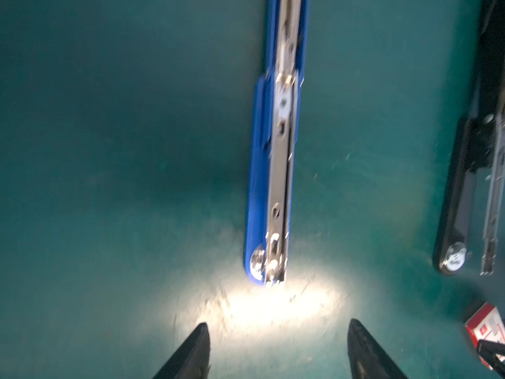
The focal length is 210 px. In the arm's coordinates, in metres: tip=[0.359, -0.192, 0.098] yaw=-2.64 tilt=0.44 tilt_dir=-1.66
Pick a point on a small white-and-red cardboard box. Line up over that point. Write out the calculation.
Small white-and-red cardboard box: at (484, 325)
Where the gripper would land: (249, 265)
Offset right in the picture ≈ 0.279 m
Offset up in the picture ≈ -0.097 m
Picture right, in the arm's axes = (cos(yaw), sin(yaw)) = (cos(-2.64), sin(-2.64)) = (-0.877, -0.481)
Picture up, in the arm's axes = (-sin(yaw), cos(yaw)) = (0.481, -0.877)
Move = offset right · picture right + offset up · picture up = 0.279 · (-0.877, -0.481) + (-0.097) · (0.481, -0.877) = (-0.291, -0.049) m
Target = tip + move = (0.359, -0.192) + (-0.291, -0.049) = (0.068, -0.241) m
Distance to move = √((-0.291)² + (-0.049)²) = 0.295 m
Lined up to begin with (within 0.02 m)? 0.295 ≥ 0.02, so no
